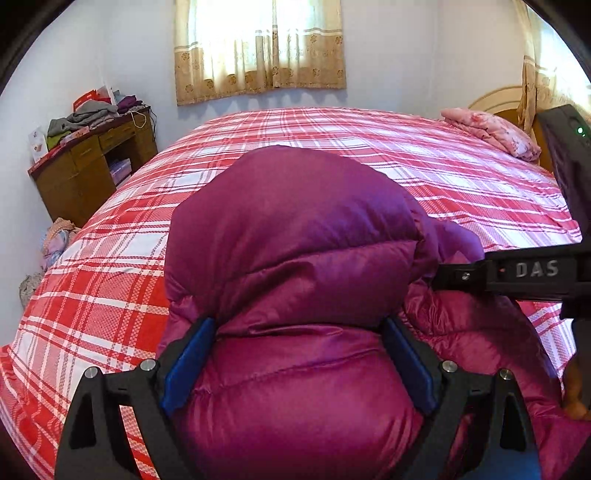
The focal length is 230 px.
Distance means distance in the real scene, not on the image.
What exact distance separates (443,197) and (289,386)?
1.116 ft

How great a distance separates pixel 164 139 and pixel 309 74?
59.37 inches

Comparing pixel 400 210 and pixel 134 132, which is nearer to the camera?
pixel 400 210

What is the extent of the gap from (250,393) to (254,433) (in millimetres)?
17

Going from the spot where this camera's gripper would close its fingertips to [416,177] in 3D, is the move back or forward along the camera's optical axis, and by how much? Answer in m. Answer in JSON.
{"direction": "forward", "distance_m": 0.211}

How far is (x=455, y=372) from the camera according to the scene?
61mm

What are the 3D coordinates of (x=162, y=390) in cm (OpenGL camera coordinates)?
(-4.6, -4.6, -5.7)

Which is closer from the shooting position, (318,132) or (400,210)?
(400,210)

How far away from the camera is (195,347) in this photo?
84 mm

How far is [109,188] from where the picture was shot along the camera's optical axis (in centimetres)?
111.4

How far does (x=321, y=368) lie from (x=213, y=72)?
2.206 meters

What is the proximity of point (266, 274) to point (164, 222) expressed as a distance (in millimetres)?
231

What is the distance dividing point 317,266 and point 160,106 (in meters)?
2.409

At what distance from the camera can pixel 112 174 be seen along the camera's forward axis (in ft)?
3.918

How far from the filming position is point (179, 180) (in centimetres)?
35.3

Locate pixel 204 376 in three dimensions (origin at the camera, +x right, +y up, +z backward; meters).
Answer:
(-0.042, -0.055, -0.085)

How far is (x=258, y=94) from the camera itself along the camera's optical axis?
1644 mm

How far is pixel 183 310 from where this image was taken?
0.108 metres

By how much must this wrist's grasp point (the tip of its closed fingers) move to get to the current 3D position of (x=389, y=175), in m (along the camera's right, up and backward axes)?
(0.152, 0.167, -0.211)

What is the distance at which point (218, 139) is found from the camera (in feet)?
1.886

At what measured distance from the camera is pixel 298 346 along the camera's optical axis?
3.52 inches

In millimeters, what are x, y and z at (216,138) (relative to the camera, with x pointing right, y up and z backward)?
(-249, 350, -590)

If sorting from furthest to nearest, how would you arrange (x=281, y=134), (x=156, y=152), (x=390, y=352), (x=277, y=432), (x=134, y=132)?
(x=156, y=152), (x=134, y=132), (x=281, y=134), (x=390, y=352), (x=277, y=432)

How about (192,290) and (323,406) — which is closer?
(323,406)

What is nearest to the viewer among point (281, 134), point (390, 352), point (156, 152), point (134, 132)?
point (390, 352)

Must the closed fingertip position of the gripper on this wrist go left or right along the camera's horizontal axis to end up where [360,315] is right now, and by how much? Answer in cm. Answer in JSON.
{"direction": "right", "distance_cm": 2.8}

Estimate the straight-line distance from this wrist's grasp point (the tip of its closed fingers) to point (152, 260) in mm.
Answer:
167
